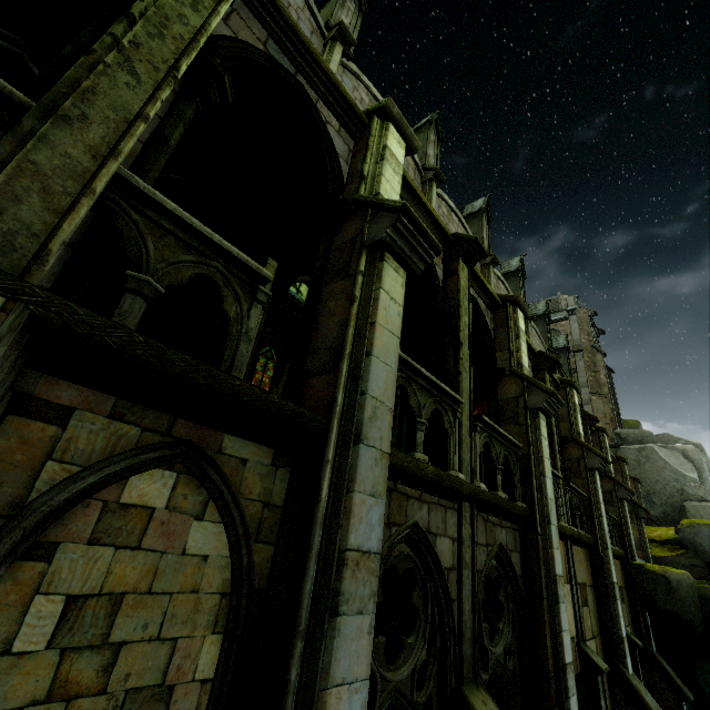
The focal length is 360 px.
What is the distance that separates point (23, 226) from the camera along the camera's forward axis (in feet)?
7.01

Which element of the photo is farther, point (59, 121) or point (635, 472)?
point (635, 472)

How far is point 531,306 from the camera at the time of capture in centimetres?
2955

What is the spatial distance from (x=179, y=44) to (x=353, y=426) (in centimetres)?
390

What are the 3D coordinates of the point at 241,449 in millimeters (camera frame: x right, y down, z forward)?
(-956, 797, 2984)

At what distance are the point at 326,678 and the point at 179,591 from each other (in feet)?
4.01

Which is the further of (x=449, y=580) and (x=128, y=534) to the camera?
(x=449, y=580)

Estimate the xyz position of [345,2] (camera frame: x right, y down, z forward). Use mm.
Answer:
(-341, -12728, 12828)

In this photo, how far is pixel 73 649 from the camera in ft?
6.50

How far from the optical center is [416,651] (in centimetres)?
423

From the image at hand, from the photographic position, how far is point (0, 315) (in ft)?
6.04

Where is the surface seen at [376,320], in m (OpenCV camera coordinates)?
(0.24, -0.39, 3.93)

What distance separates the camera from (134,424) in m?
2.43

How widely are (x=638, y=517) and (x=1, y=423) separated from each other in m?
26.4

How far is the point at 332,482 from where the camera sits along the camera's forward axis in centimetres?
315

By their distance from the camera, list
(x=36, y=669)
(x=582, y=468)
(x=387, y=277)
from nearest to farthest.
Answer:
(x=36, y=669) → (x=387, y=277) → (x=582, y=468)

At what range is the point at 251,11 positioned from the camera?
4.74 meters

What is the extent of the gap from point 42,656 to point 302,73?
6796mm

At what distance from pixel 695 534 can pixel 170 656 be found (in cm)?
2700

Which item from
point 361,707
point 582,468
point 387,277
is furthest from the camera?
point 582,468

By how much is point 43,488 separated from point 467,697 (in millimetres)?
5222

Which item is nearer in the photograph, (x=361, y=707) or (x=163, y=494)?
(x=163, y=494)

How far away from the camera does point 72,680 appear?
1952 millimetres
